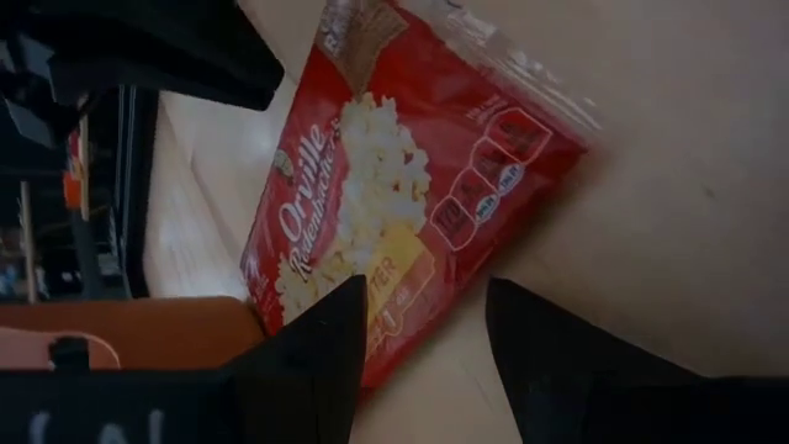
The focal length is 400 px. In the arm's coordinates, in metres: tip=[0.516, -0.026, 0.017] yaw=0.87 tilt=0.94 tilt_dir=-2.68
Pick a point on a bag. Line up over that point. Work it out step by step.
Bag: at (395, 211)
Where the gripper would land: (443, 293)
Gap right in the image ≈ -0.015 m
Gap up in the image ≈ 0.023 m
Image right, in the arm's axes = (cos(yaw), sin(yaw)) = (cos(0.87), sin(0.87)) = (0.645, 0.764)
Image up, in the arm's axes = (-sin(yaw), cos(yaw)) = (-0.764, 0.645)
Move = gap right × image right + gap up × image up = -0.015 × (0.645, 0.764) + 0.023 × (-0.764, 0.645) = (-0.027, 0.003) m
New position = tip + move = (0.516, -0.026) + (-0.027, 0.003) = (0.489, -0.023) m
Length of the move = √((-0.027)² + 0.003²) = 0.027 m
Lined up to begin with (within 0.02 m)? 0.027 ≥ 0.02, so no
